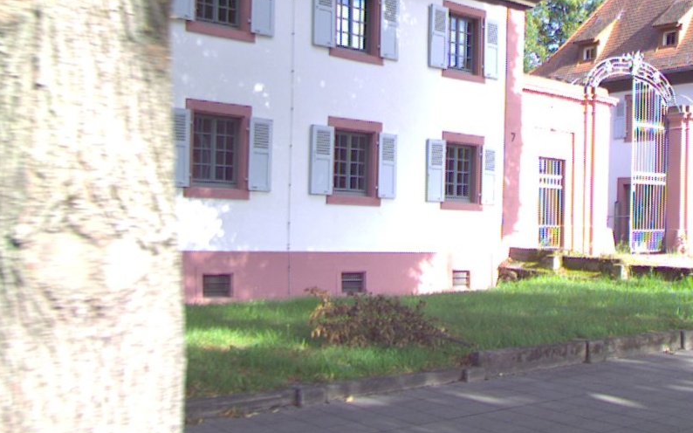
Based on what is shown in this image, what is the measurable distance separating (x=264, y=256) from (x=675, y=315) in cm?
847

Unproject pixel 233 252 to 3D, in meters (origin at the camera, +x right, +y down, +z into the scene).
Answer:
(-2.10, 0.67, 16.46)

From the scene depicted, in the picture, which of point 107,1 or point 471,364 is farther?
point 471,364

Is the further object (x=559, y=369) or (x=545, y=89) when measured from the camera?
(x=545, y=89)

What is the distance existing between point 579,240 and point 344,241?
8.13m

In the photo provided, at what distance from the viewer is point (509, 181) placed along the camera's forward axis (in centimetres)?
2110

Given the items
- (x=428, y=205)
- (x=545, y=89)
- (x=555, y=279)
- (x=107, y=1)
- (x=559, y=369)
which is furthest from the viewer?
(x=545, y=89)

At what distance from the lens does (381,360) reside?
7.53m

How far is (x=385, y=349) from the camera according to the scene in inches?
331

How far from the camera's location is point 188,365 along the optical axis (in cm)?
738

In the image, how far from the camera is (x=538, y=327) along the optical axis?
954 centimetres

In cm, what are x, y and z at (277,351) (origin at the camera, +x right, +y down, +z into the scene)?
(-62, 117, 785)

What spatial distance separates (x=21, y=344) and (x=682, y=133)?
2256cm

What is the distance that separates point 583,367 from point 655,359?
104cm

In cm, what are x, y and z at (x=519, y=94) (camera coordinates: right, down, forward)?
(432, -289, 2127)

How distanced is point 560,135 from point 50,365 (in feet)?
59.3

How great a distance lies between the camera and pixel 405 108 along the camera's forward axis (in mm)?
19082

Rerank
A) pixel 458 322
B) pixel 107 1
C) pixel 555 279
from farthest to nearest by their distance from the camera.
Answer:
pixel 555 279, pixel 458 322, pixel 107 1

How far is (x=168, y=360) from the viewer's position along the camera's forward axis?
7.60 metres

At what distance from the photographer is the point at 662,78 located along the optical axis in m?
30.9

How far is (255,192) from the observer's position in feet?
55.1

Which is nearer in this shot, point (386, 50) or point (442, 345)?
point (442, 345)

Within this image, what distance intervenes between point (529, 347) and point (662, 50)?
85.7 ft
